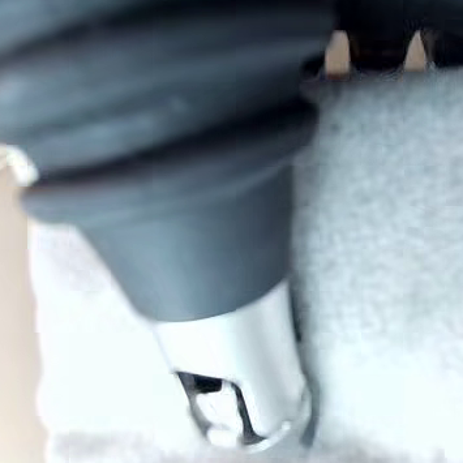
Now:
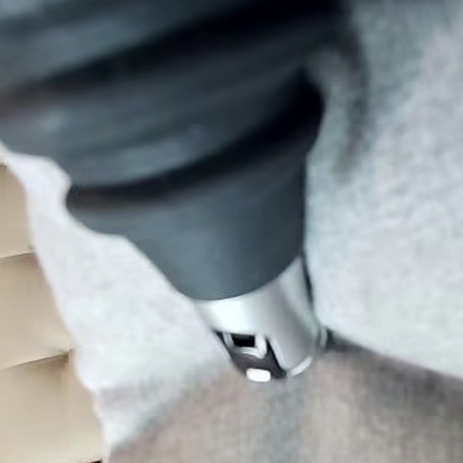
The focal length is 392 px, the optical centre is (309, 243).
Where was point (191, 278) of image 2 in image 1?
moved
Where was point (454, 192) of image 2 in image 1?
moved
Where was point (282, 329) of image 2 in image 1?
moved
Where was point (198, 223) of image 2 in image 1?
moved
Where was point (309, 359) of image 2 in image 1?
moved
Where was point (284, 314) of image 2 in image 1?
moved
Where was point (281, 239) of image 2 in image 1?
on the gripper
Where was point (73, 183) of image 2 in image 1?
on the gripper
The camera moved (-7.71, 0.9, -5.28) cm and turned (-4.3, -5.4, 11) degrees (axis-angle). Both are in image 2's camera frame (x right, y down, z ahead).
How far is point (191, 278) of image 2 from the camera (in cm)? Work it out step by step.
Match in image 1: it moved, so can't triangulate
Depth by eye ~ 8.0 cm
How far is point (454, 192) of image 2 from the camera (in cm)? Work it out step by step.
Match in image 1: it moved, so can't triangulate
Depth by eye ~ 7.2 cm
